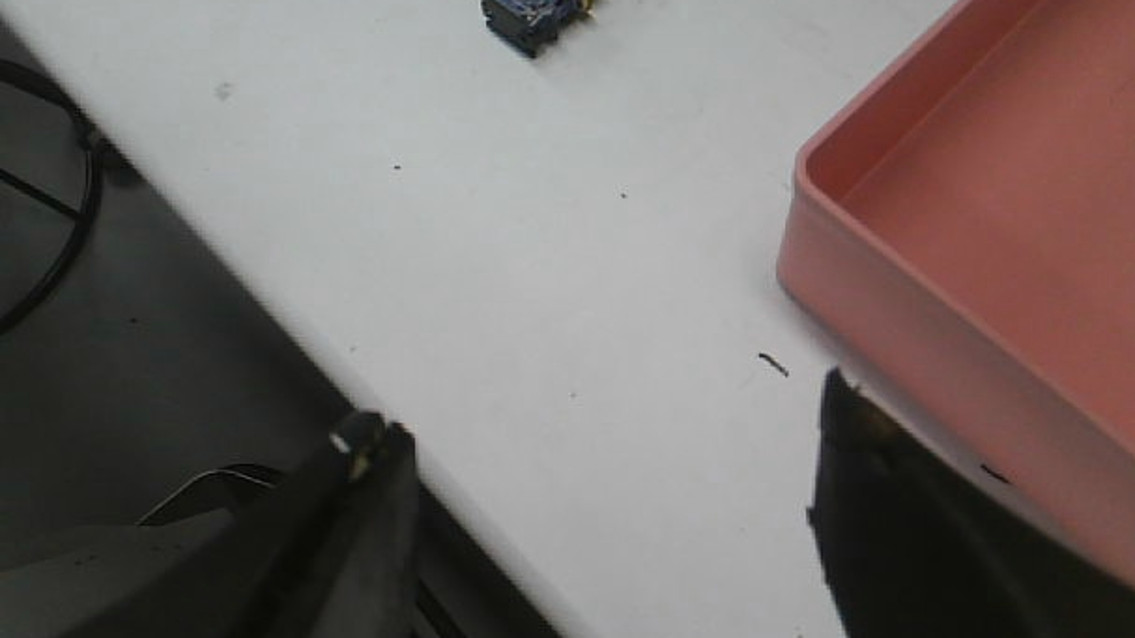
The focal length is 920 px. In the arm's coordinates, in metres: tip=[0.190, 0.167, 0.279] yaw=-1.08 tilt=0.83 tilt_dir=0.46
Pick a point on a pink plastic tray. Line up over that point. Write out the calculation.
Pink plastic tray: pixel (991, 234)
Going straight down, the gripper lands at: (597, 618)
Gap right in the image: about 0.178 m
Gap up in the image: about 0.153 m
Image right, in the arm's axes = (cos(yaw), sin(yaw)) = (cos(-1.08), sin(-1.08)) = (0.471, -0.882)
Image up, in the arm's axes = (-sin(yaw), cos(yaw)) = (0.882, 0.471)
Move = gap right * image right + gap up * image up = 0.178 * (0.471, -0.882) + 0.153 * (0.882, 0.471) = (0.219, -0.085) m
Target = tip + move = (0.190, 0.167) + (0.219, -0.085) = (0.409, 0.082) m
Distance to move = sqrt(0.219^2 + (-0.085)^2) = 0.235 m
Lined up already (within 0.02 m)? 0.235 >= 0.02, so no
